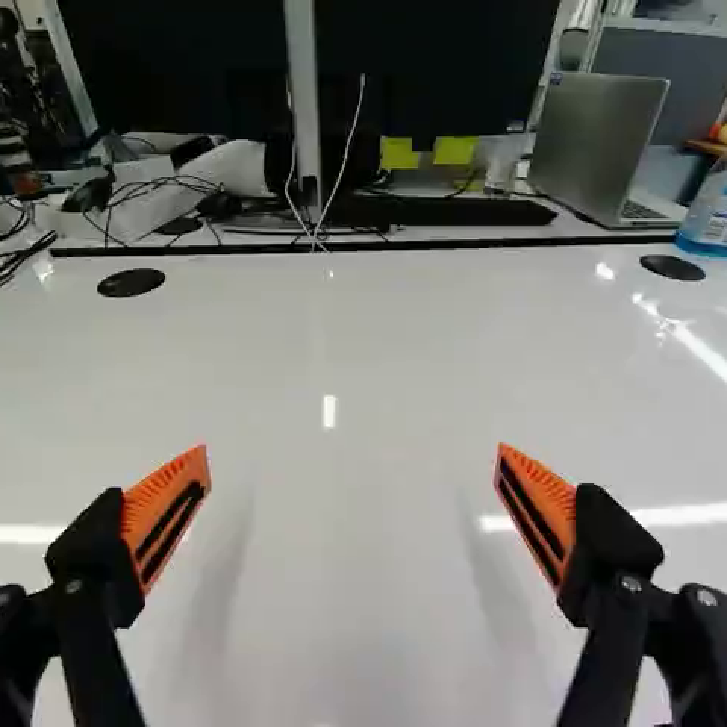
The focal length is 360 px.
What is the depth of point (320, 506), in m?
0.254
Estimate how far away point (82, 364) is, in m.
0.370
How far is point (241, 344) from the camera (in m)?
0.401
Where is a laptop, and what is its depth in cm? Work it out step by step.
Location: (617, 146)
Endpoints: (602, 74), (602, 224)
Apparent size = 224 - 74 = 150 px
Physical size ≈ 25.4 cm
Depth = focal length · physical size / apparent size = 360 · 25.4 / 150 = 61.0 cm
